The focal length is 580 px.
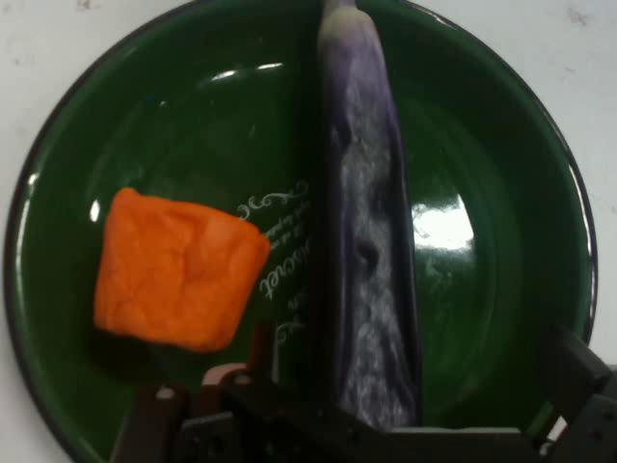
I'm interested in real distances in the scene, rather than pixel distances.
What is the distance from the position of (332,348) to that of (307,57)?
0.14 meters

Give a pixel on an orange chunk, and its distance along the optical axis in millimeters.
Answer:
(179, 280), 190 millimeters

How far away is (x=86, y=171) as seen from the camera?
9.41 inches

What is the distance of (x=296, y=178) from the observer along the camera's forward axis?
25.8 cm

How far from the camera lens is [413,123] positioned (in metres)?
0.27

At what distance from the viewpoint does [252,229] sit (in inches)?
7.91

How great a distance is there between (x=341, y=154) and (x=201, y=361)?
0.10 m

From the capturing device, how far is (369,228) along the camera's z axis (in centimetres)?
20.8

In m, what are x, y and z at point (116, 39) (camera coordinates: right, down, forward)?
(-0.090, -0.090, 0.274)

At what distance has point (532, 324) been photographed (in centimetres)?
24.0

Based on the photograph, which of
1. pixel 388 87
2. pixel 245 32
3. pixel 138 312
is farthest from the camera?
pixel 245 32

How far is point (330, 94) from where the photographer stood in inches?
8.75

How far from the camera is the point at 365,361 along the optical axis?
0.652ft

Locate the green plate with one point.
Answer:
[500, 135]

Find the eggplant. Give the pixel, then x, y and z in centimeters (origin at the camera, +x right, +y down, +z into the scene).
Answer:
(368, 251), at (2.1, 0.7, 20.6)

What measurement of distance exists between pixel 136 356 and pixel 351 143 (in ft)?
0.40

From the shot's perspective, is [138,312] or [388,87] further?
[388,87]

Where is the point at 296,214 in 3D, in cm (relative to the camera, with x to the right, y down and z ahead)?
(-0.6, -0.7, 25.4)

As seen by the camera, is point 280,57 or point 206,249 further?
point 280,57

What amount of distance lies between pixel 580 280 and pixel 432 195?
0.07 meters
